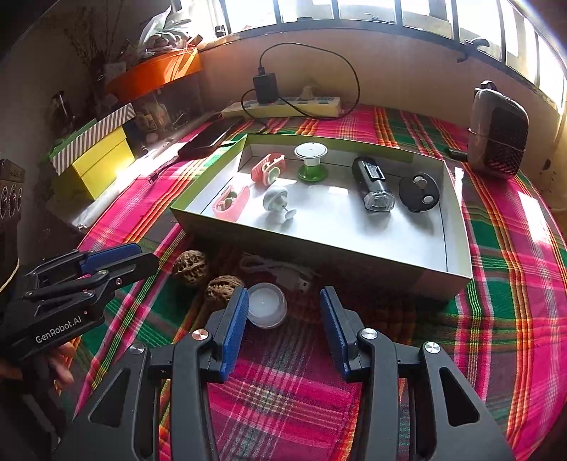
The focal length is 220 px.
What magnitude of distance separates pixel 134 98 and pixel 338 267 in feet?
1.851

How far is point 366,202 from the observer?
0.181 meters

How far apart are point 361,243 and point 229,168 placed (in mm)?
169

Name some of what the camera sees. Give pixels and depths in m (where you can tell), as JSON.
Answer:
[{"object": "small white tealight", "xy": [267, 308], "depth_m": 0.127}, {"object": "shallow white box", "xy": [319, 254], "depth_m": 0.137}, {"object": "white cable", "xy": [279, 272]}]

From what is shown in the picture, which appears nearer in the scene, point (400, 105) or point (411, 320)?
point (411, 320)

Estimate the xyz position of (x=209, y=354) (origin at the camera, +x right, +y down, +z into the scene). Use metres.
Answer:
(-0.027, 0.043, 0.070)

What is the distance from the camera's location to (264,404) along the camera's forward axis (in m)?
0.102

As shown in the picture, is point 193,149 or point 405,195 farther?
point 193,149

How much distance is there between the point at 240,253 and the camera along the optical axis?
0.579ft

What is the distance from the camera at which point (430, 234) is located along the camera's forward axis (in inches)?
6.36

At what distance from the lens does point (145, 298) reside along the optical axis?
0.161 meters

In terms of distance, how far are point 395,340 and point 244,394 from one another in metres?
0.100

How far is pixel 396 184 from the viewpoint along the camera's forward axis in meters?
0.205

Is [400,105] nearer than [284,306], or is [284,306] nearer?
[284,306]

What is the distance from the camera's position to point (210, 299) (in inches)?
5.16

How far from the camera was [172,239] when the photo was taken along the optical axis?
20.2 cm

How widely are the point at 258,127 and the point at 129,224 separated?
0.279 meters

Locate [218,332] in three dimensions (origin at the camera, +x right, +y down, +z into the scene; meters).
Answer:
(-0.026, 0.038, 0.080)
